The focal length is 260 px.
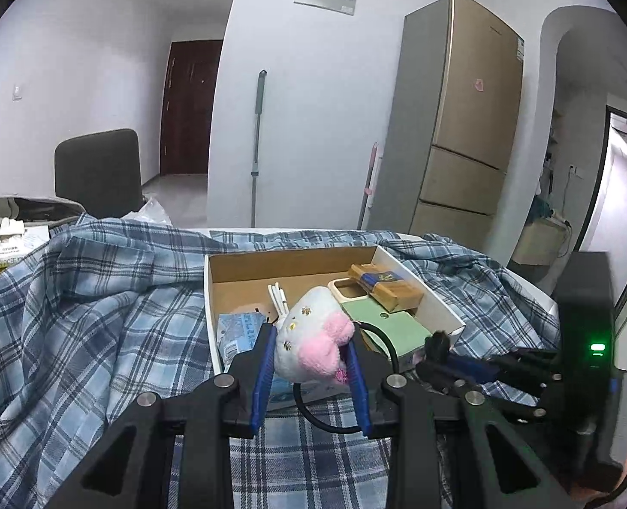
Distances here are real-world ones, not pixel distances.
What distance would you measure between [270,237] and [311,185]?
3.440 feet

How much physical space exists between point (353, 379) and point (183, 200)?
10.219ft

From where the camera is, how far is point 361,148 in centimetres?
138.1

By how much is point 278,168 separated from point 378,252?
1.110m

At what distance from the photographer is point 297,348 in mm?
99

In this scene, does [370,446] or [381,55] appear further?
[381,55]

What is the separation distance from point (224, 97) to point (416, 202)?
1062mm

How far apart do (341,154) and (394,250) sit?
106.8cm

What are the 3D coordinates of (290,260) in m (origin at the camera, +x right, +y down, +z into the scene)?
(-0.030, 0.008, 0.334)

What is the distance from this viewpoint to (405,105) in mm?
1140

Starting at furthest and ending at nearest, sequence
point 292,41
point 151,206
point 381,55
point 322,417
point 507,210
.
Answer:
point 507,210 > point 381,55 > point 292,41 > point 151,206 > point 322,417

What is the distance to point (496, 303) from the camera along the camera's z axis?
339 mm

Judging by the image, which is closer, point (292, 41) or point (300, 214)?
point (292, 41)

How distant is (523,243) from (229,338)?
6.527 ft

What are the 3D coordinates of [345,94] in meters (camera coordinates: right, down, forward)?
(0.173, -0.859, 1.215)

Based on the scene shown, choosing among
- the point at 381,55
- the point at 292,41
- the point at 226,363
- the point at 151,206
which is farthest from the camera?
the point at 381,55

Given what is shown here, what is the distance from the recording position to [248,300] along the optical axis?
0.288 metres

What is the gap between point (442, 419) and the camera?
0.195 feet

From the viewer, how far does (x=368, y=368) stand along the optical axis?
0.085 metres

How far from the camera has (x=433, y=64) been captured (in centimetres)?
85.3

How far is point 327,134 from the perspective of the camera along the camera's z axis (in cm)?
130.9

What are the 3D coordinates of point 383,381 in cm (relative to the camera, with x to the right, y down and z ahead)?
(2.3, 4.1, 7.6)

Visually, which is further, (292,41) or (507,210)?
(507,210)
